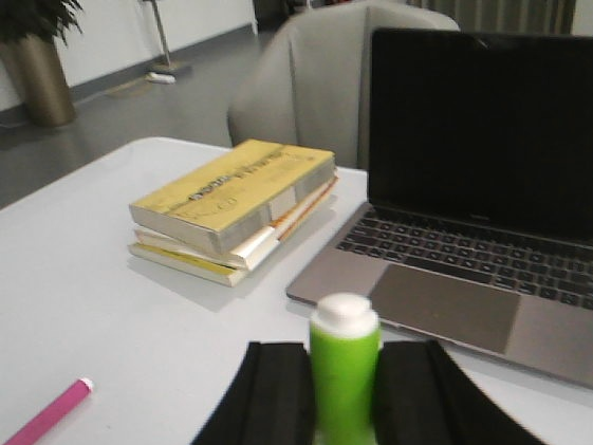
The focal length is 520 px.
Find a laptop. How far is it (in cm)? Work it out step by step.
Pixel: (482, 245)
Edge pixels: (450, 340), (499, 34)
Size in the image = sqrt((499 - 450)^2 + (340 - 34)^2) = 310 px
Actual size ≈ 30.6 cm
Distance = focal length * actual size / size in the image = 520 * 30.6 / 310 = 51.3 cm
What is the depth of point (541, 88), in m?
0.526
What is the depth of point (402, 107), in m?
0.597
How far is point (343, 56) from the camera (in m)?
1.017
